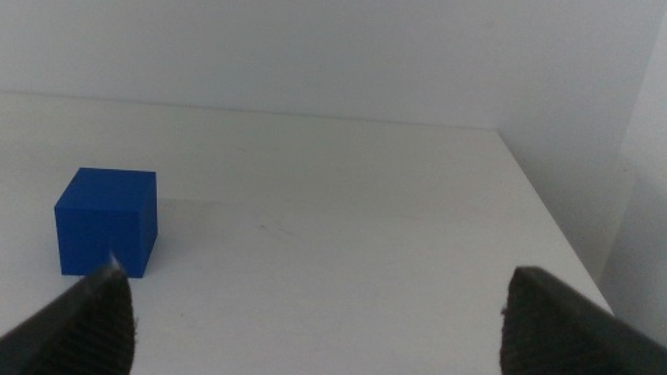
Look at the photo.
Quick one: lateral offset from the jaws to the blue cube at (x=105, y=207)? 11.6 cm left
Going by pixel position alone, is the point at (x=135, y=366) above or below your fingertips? below
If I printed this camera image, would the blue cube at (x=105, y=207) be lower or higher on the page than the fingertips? higher
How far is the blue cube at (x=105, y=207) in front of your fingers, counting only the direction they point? ~23.2 cm
